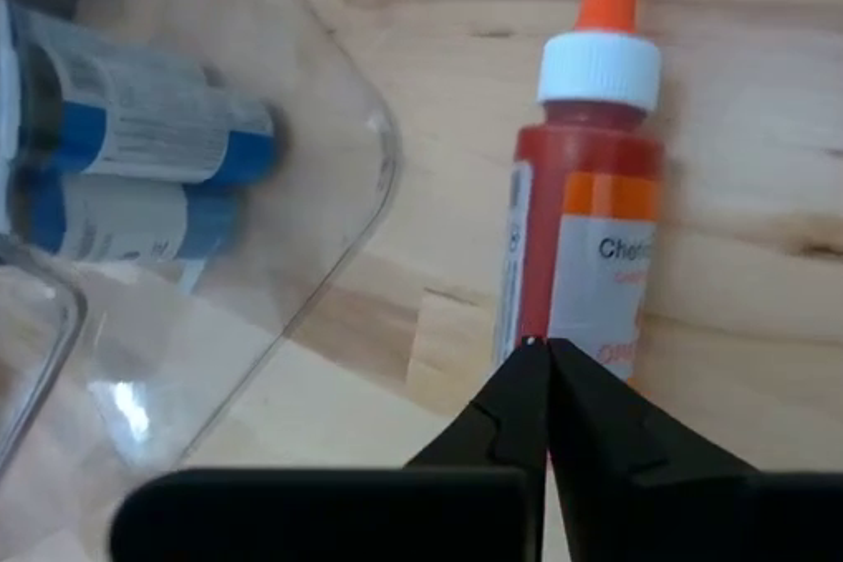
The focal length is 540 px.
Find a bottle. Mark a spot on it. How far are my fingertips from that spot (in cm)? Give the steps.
Where the fingertips would meet: at (550, 360), depth: about 10.9 cm
Bottle: at (585, 189), depth: about 11.4 cm
Ahead = object depth - fingertip depth = 11.4 - 10.9 = 0.5 cm
Right of the fingertips: about 0.8 cm
Down from the fingertips: about -3.5 cm
Distance = sqrt(ahead^2 + right^2 + down^2) = sqrt(0.5^2 + 0.8^2 + (-3.5)^2) = 3.6 cm
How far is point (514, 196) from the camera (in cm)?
12.5
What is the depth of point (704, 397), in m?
0.14
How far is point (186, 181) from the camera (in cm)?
18.4
